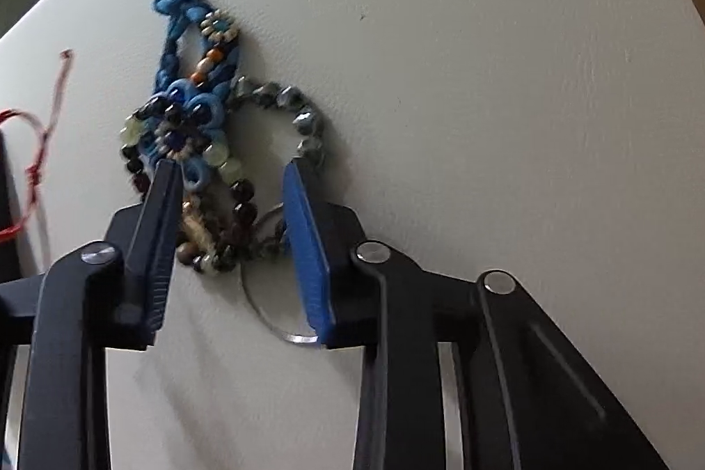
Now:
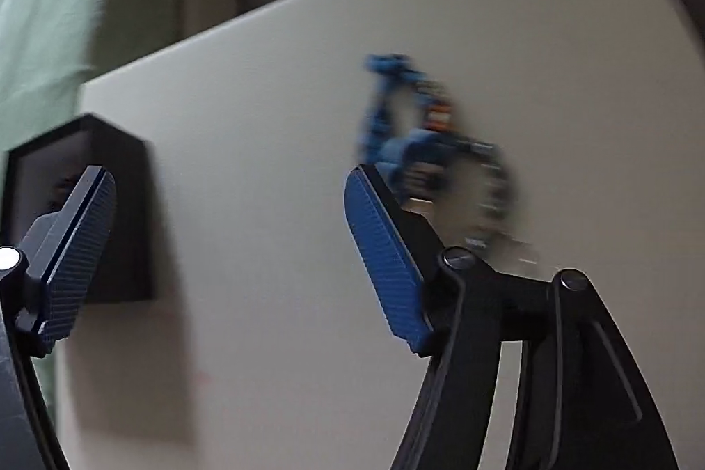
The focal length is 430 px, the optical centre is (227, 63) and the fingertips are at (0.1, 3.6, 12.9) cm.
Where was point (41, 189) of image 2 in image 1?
out of view
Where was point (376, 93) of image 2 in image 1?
[166, 36]
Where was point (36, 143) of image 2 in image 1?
out of view
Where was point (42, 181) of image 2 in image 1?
out of view
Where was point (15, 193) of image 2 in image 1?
out of view
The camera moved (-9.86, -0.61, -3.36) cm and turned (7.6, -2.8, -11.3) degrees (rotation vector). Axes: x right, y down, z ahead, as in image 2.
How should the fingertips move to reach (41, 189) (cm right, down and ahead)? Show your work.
Match in image 1: out of view, so can't triangulate
Depth by eye: about 31.4 cm
Right of the camera: about -15.0 cm
Down from the camera: about 10.1 cm
From the fingertips = (right, down, depth) - fingertips = (-15.0, 10.1, 31.4) - (0.1, 3.6, 12.9) = (-15.1, 6.5, 18.5) cm
Between the fingers? no
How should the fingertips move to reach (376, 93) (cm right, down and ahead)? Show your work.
Match in image 1: (166, 36)
Lens distortion: small
With the camera's turn undone = (166, 36) rotated by (-7.6, 2.8, 11.3) degrees = (188, 83)
Disparity in x = 188 - 376 = -188 px
Pixels from centre = 188 - 227 = -39 px
Depth = (focal length * move right - pixels from centre * move ahead) / disparity = (430 * (-9.86) - (-39) * (-3.36)) / (-188) = (-4239.8 - 131.04) / (-188) = -4370.84 / (-188) = 23.2 cm
Right of the camera: about 8.4 cm
Down from the camera: about 1.7 cm
From the fingertips = (right, down, depth) - fingertips = (8.4, 1.7, 23.2) - (0.1, 3.6, 12.9) = (8.3, -1.9, 10.3) cm
Between the fingers? no
